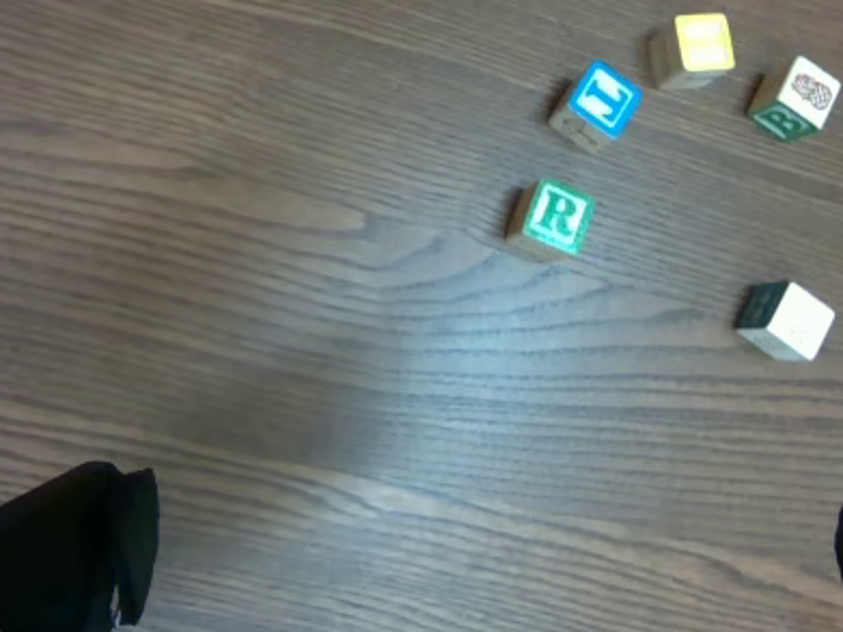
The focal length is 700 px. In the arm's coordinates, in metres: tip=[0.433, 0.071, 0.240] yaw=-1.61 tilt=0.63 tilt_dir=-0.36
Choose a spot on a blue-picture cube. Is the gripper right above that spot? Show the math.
Blue-picture cube: pixel (598, 98)
Where the gripper would land: (347, 399)
Gap right in the image ≈ 0.114 m
Gap up in the image ≈ 0.148 m
Image right, in the arm's axes = (cos(yaw), sin(yaw)) = (cos(-1.61), sin(-1.61)) = (-0.039, -0.999)
Image up, in the arm's axes = (-sin(yaw), cos(yaw)) = (0.999, -0.039)
Move = gap right * image right + gap up * image up = 0.114 * (-0.039, -0.999) + 0.148 * (0.999, -0.039) = (0.143, -0.120) m
Target = tip + move = (0.433, 0.071) + (0.143, -0.120) = (0.576, -0.049) m
Length of the move = sqrt(0.143^2 + (-0.120)^2) = 0.187 m
Lined up (within 0.02 m)? 0.187 >= 0.02, so no
